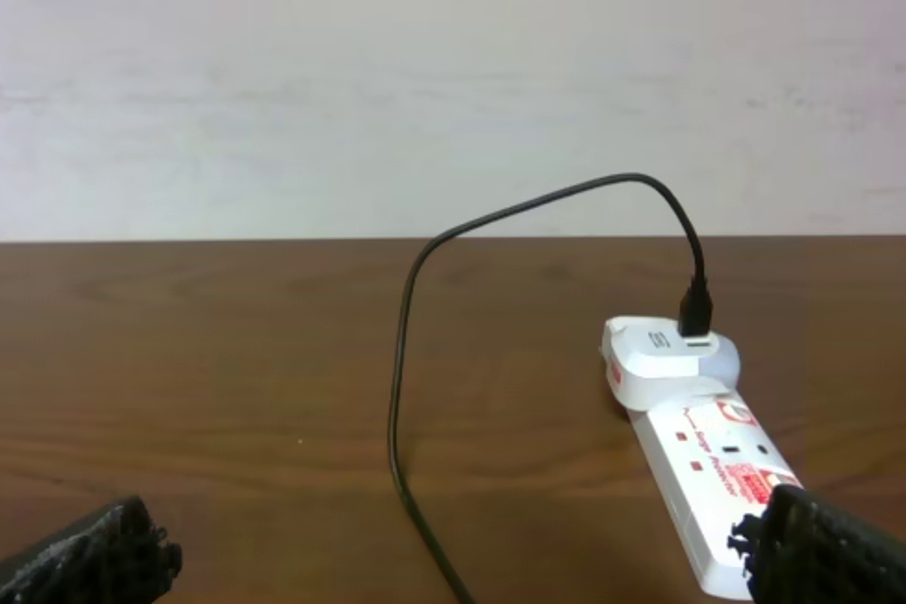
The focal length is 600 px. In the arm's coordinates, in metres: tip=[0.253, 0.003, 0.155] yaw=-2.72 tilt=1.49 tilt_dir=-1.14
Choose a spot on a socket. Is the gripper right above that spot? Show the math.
Socket: at (701, 454)
Spot straight below the gripper: below the picture
Error right in the picture ≈ 0.124 m
Error up in the picture ≈ 0.170 m
Picture right, in the arm's axes = (cos(yaw), sin(yaw)) = (cos(-2.72), sin(-2.72)) = (-0.912, -0.409)
Picture up, in the arm's axes = (-sin(yaw), cos(yaw)) = (0.409, -0.912)
Move = error right × picture right + error up × picture up = 0.124 × (-0.912, -0.409) + 0.170 × (0.409, -0.912) = (-0.044, -0.206) m
New position = tip + move = (0.253, 0.003) + (-0.044, -0.206) = (0.209, -0.203) m
Length of the move = √((-0.044)² + (-0.206)²) = 0.211 m
Lined up (within 0.02 m)? 0.211 ≥ 0.02, so no
